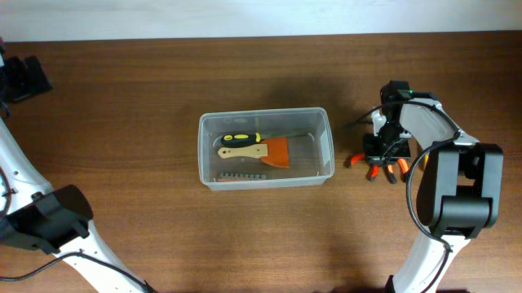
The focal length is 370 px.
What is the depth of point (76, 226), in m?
0.548
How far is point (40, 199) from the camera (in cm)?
47.4
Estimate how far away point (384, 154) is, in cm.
85.0
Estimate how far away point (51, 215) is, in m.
0.485
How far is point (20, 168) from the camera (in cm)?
47.6
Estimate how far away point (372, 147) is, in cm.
86.6
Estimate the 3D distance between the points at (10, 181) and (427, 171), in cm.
56.6
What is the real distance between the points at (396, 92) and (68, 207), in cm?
60.2
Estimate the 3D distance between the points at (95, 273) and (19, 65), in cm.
37.4
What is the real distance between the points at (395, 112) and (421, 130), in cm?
10.2
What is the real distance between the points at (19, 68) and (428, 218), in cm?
69.9
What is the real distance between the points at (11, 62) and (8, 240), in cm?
32.0
